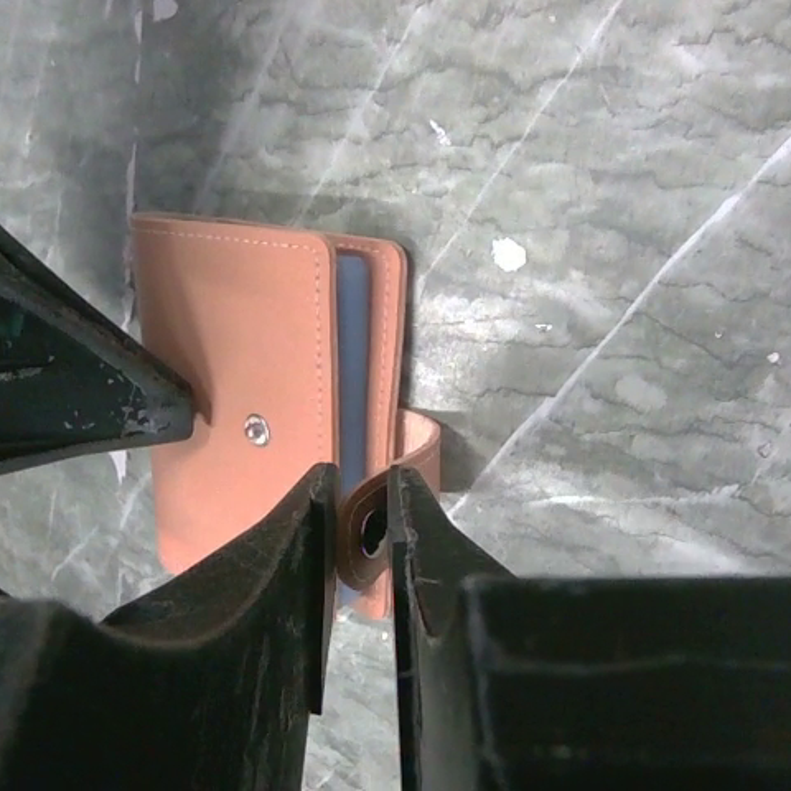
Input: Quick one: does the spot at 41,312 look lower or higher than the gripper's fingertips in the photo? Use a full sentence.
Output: The spot at 41,312 is higher in the photo.
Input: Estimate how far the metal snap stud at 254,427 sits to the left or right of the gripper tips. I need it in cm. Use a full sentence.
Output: Taken left-right from the claw, the metal snap stud at 254,427 is located 3 centimeters left.
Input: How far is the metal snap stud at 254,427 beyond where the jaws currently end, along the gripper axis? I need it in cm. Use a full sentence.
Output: The fingertips would draw level with the metal snap stud at 254,427 after a forward move of 3 centimeters.
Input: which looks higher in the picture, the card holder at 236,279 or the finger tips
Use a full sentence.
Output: The card holder at 236,279 is higher in the picture.
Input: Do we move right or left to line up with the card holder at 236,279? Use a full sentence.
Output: Relative to the gripper, the card holder at 236,279 is on the left.
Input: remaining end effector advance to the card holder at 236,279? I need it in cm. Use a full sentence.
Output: Depth-wise, along the approach, the card holder at 236,279 lies in front of the fingers by 5 centimeters.
